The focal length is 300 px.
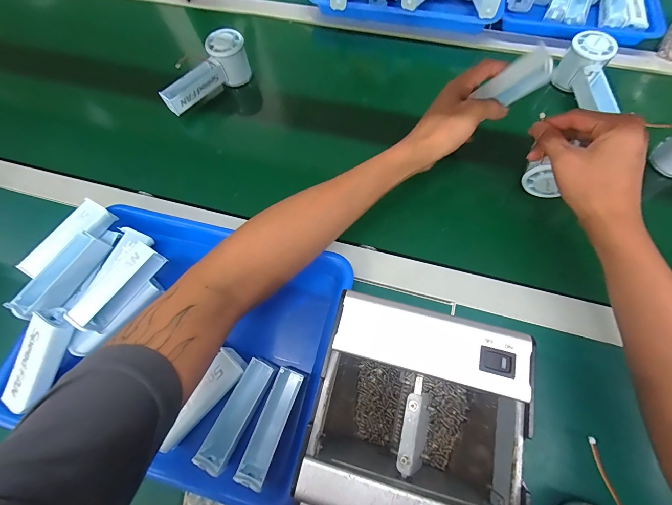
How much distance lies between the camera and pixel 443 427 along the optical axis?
231 millimetres

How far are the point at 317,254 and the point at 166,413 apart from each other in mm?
185

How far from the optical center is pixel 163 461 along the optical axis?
0.904ft

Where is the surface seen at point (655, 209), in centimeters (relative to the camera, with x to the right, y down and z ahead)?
(46.8, -6.3, 43.8)

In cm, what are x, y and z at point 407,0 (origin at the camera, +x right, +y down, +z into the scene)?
(11.4, -40.0, 47.4)

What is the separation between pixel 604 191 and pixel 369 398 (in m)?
0.281

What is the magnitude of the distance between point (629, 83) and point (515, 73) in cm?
41.9

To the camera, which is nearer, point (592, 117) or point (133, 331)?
point (133, 331)

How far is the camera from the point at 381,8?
0.517 meters

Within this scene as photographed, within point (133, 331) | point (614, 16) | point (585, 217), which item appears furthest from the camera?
point (614, 16)

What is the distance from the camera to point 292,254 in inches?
11.15

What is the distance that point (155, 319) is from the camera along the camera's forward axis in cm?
21.2

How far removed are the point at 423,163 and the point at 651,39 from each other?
488mm

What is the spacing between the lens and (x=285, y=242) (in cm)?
27.1

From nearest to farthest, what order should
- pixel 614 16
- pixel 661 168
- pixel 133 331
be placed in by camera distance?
pixel 133 331, pixel 661 168, pixel 614 16

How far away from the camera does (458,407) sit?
0.762 feet

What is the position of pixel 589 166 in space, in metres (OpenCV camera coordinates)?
(0.236, -0.080, 0.277)

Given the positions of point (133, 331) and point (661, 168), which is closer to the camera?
point (133, 331)

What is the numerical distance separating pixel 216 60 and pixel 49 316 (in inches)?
15.52

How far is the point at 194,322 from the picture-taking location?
221 millimetres

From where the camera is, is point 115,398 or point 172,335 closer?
point 115,398

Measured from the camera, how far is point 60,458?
148 mm

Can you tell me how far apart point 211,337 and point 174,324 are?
1.21 inches
